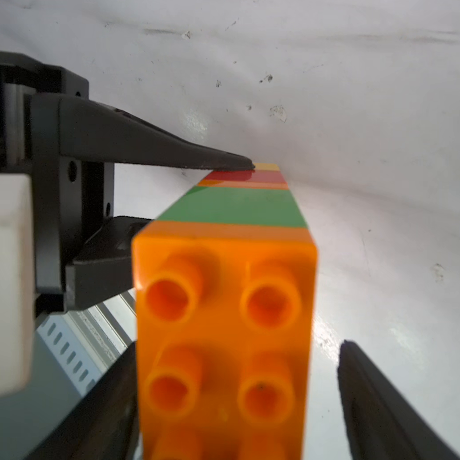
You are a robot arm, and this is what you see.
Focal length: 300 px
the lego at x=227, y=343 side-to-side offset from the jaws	left by 0.004 m
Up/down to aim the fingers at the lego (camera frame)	up
